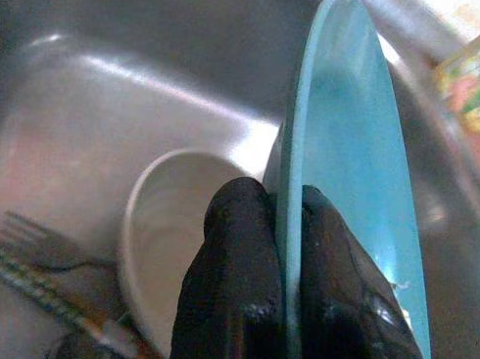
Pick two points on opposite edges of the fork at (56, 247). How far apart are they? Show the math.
Real size ≈ 2.4 cm
Endpoints: (45, 270), (63, 234)
Apparent size = √((63 − 45)² + (270 − 234)²) = 40 px
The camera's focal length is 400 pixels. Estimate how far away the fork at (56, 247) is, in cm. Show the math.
Depth = focal length × real size ÷ apparent size = 400 × 2.4 ÷ 40 = 24.0 cm
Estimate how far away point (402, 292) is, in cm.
22.4
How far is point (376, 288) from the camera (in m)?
0.063
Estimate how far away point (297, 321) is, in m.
0.064
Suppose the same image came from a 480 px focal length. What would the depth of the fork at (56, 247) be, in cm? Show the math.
Depth = focal length × real size ÷ apparent size = 480 × 2.4 ÷ 40 = 28.8 cm
